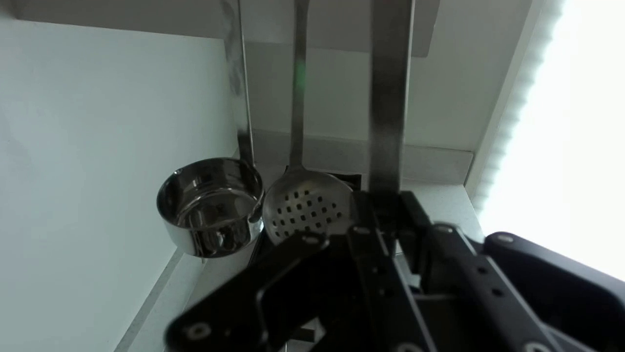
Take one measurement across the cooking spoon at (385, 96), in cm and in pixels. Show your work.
Actual span ≈ 1.4 cm
Edges: (370, 96), (407, 97)
Span in the image = √((407 − 370)² + (97 − 96)²) = 37 px
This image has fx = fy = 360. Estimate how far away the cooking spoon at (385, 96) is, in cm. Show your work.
Distance from the camera = focal length × actual span / span in the image = 360 × 1.4 / 37 = 13.6 cm
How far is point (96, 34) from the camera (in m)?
0.378
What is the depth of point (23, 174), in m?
0.308
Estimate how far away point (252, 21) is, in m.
0.266
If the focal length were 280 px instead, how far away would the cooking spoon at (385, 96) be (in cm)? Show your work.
Distance from the camera = focal length × actual span / span in the image = 280 × 1.4 / 37 = 10.6 cm
